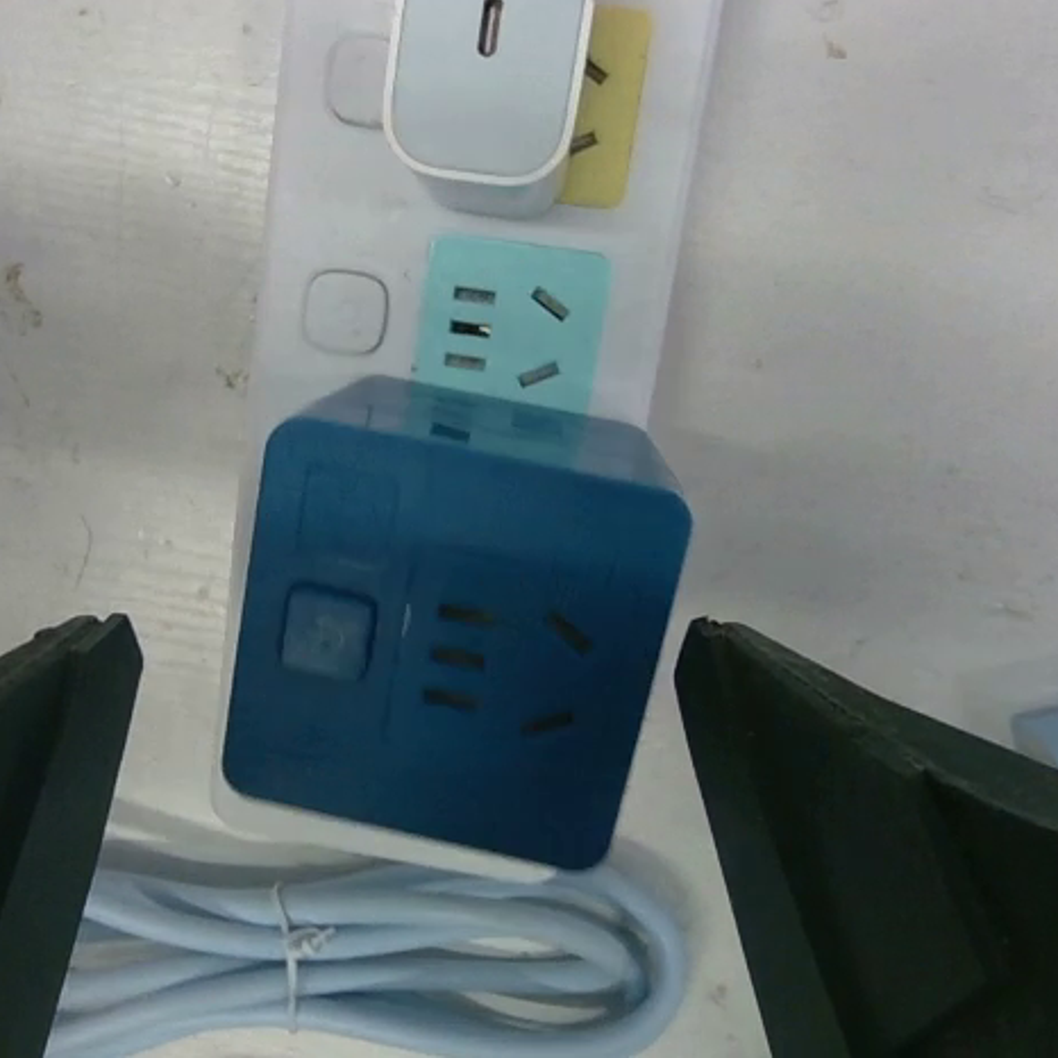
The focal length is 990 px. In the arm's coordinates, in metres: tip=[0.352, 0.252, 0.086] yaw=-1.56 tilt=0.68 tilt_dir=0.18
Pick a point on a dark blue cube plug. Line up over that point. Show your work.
Dark blue cube plug: pixel (455, 650)
Going straight down, the gripper lands at: (401, 632)
Offset right in the picture ≈ 0.009 m
Offset up in the picture ≈ 0.002 m
Picture right, in the arm's axes = (cos(yaw), sin(yaw)) = (cos(-1.56), sin(-1.56)) = (0.011, -1.000)
Picture up, in the arm's axes = (-sin(yaw), cos(yaw)) = (1.000, 0.011)
Move = offset right · picture right + offset up · picture up = 0.009 · (0.011, -1.000) + 0.002 · (1.000, 0.011) = (0.002, -0.009) m
New position = tip + move = (0.352, 0.252) + (0.002, -0.009) = (0.354, 0.243) m
Length of the move = √(0.002² + (-0.009)²) = 0.009 m
Lined up to begin with (within 0.02 m)? 0.009 < 0.02, so yes
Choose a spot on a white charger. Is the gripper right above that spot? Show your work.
White charger: pixel (489, 71)
Going straight down, the gripper lands at: (401, 632)
Offset right in the picture ≈ 0.012 m
Offset up in the picture ≈ 0.080 m
Picture right, in the arm's axes = (cos(yaw), sin(yaw)) = (cos(-1.56), sin(-1.56)) = (0.011, -1.000)
Picture up, in the arm's axes = (-sin(yaw), cos(yaw)) = (1.000, 0.011)
Move = offset right · picture right + offset up · picture up = 0.012 · (0.011, -1.000) + 0.080 · (1.000, 0.011) = (0.080, -0.011) m
New position = tip + move = (0.352, 0.252) + (0.080, -0.011) = (0.432, 0.241) m
Length of the move = √(0.080² + (-0.011)²) = 0.081 m
Lined up (within 0.02 m)? 0.081 ≥ 0.02, so no
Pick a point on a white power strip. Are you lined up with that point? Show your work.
White power strip: pixel (341, 196)
Going straight down, the gripper lands at: (401, 632)
Offset right in the picture ≈ -0.020 m
Offset up in the picture ≈ 0.068 m
Picture right, in the arm's axes = (cos(yaw), sin(yaw)) = (cos(-1.56), sin(-1.56)) = (0.011, -1.000)
Picture up, in the arm's axes = (-sin(yaw), cos(yaw)) = (1.000, 0.011)
Move = offset right · picture right + offset up · picture up = -0.020 · (0.011, -1.000) + 0.068 · (1.000, 0.011) = (0.068, 0.021) m
New position = tip + move = (0.352, 0.252) + (0.068, 0.021) = (0.420, 0.273) m
Length of the move = √(0.068² + 0.021²) = 0.071 m
Lined up (within 0.02 m)? 0.071 ≥ 0.02, so no
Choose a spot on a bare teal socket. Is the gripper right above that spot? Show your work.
Bare teal socket: pixel (511, 332)
Going straight down, the gripper lands at: (401, 632)
Offset right in the picture ≈ 0.013 m
Offset up in the picture ≈ 0.043 m
Picture right, in the arm's axes = (cos(yaw), sin(yaw)) = (cos(-1.56), sin(-1.56)) = (0.011, -1.000)
Picture up, in the arm's axes = (-sin(yaw), cos(yaw)) = (1.000, 0.011)
Move = offset right · picture right + offset up · picture up = 0.013 · (0.011, -1.000) + 0.043 · (1.000, 0.011) = (0.043, -0.013) m
New position = tip + move = (0.352, 0.252) + (0.043, -0.013) = (0.395, 0.239) m
Length of the move = √(0.043² + (-0.013)²) = 0.045 m
Lined up (within 0.02 m)? 0.045 ≥ 0.02, so no
